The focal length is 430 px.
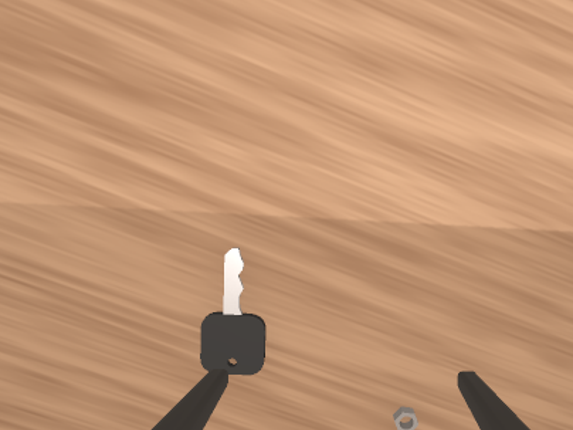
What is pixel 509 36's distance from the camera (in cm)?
16.2

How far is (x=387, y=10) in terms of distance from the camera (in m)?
0.17

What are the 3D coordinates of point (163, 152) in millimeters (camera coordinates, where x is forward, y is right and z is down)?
(182, -47, -24)

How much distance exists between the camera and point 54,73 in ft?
0.60

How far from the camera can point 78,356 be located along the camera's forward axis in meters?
0.20

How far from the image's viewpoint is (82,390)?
0.20 meters

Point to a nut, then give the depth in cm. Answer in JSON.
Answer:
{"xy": [407, 425], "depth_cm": 18.3}

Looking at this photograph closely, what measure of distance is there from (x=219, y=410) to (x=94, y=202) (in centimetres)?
10.4

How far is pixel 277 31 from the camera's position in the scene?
0.17 meters

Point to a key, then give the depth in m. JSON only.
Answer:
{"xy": [233, 328], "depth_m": 0.185}

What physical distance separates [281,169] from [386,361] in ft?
0.31

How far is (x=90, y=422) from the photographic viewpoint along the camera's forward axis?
0.20 m

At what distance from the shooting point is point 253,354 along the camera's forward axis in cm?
18.5

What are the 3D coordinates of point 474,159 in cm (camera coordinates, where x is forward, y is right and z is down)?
(16.9, 7.7, -2.2)
